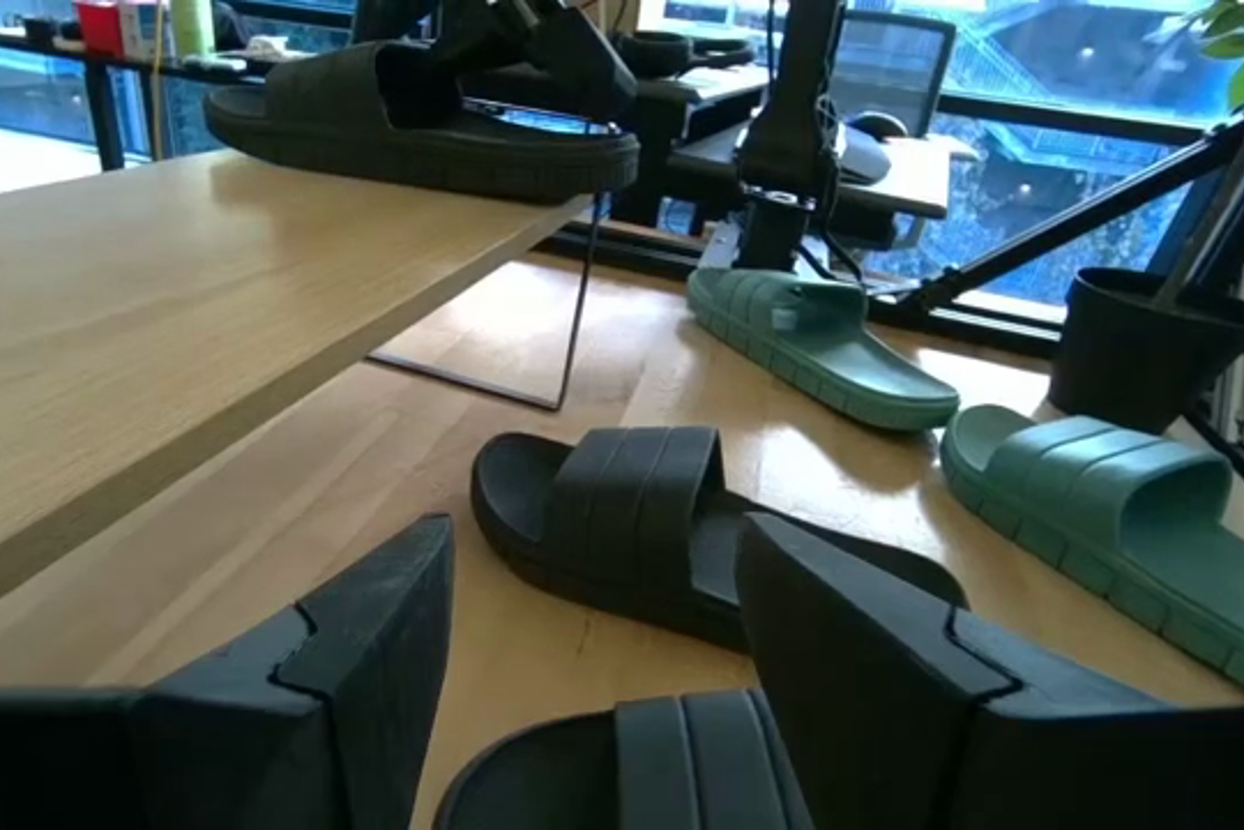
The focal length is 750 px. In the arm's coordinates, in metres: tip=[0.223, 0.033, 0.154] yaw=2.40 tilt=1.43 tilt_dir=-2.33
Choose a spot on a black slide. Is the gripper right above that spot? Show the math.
Black slide: at (420, 121)
Spot straight below the gripper: below the image
Gap right in the image ≈ -0.070 m
Gap up in the image ≈ 0.336 m
Image right, in the arm's axes = (cos(yaw), sin(yaw)) = (cos(2.40), sin(2.40)) = (-0.737, 0.675)
Image up, in the arm's axes = (-sin(yaw), cos(yaw)) = (-0.675, -0.737)
Move = gap right × image right + gap up × image up = -0.070 × (-0.737, 0.675) + 0.336 × (-0.675, -0.737) = (-0.175, -0.295) m
New position = tip + move = (0.223, 0.033) + (-0.175, -0.295) = (0.048, -0.262) m
Distance to move = √((-0.175)² + (-0.295)²) = 0.343 m
Lined up (within 0.02 m)? 0.343 ≥ 0.02, so no
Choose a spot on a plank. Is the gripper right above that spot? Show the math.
Plank: at (134, 303)
Spot straight below the gripper: below the image
Gap right in the image ≈ -0.128 m
Gap up in the image ≈ 0.128 m
Image right, in the arm's axes = (cos(yaw), sin(yaw)) = (cos(2.40), sin(2.40)) = (-0.737, 0.675)
Image up, in the arm's axes = (-sin(yaw), cos(yaw)) = (-0.675, -0.737)
Move = gap right × image right + gap up × image up = -0.128 × (-0.737, 0.675) + 0.128 × (-0.675, -0.737) = (0.008, -0.181) m
New position = tip + move = (0.223, 0.033) + (0.008, -0.181) = (0.231, -0.148) m
Distance to move = √(0.008² + (-0.181)²) = 0.181 m
Lined up (within 0.02 m)? 0.181 ≥ 0.02, so no
